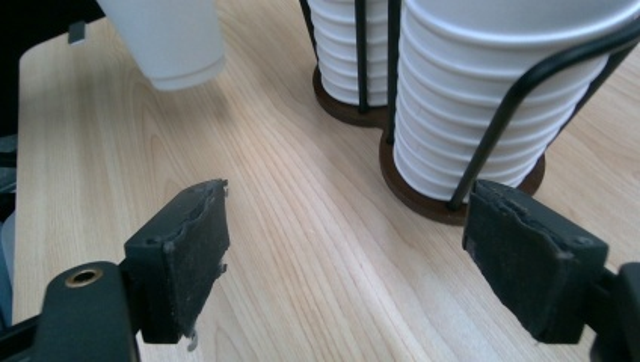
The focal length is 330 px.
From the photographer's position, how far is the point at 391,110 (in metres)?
0.21

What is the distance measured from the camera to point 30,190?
28.3cm

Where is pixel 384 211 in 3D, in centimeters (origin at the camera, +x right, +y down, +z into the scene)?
(4.4, 2.1, 22.3)

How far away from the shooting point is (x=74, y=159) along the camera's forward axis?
296 mm

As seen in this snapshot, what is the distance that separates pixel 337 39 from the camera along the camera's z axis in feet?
0.72

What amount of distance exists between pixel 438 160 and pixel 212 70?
0.17 meters

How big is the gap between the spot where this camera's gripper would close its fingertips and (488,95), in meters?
0.07

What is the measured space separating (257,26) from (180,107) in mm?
133

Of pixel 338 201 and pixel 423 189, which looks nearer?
pixel 423 189

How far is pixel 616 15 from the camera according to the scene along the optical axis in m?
0.10

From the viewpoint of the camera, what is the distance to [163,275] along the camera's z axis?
65 millimetres

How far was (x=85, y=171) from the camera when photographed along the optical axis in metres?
0.29

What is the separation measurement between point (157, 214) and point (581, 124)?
11.18 inches

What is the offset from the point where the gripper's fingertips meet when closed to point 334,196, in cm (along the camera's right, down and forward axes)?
(0.2, 0.5, 12.2)

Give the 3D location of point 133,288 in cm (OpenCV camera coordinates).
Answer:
(-3.7, 2.1, 6.4)

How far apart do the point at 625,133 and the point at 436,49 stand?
0.635 ft

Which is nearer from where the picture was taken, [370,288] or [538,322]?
[538,322]

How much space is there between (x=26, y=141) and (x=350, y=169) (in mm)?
321

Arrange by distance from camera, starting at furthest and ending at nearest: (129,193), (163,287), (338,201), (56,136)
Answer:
(56,136)
(129,193)
(338,201)
(163,287)

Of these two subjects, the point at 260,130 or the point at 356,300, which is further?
the point at 260,130

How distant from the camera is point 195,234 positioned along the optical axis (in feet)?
0.25

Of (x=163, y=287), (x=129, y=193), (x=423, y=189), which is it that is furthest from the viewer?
(x=129, y=193)

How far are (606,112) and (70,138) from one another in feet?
1.50

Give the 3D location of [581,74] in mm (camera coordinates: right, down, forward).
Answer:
(101, -41, 125)

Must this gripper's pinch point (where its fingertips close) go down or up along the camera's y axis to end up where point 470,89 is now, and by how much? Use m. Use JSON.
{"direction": "up", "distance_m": 0.044}

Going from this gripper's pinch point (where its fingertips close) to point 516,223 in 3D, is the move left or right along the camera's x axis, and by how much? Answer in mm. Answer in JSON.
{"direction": "right", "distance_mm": 35}

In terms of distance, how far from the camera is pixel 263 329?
0.19 m
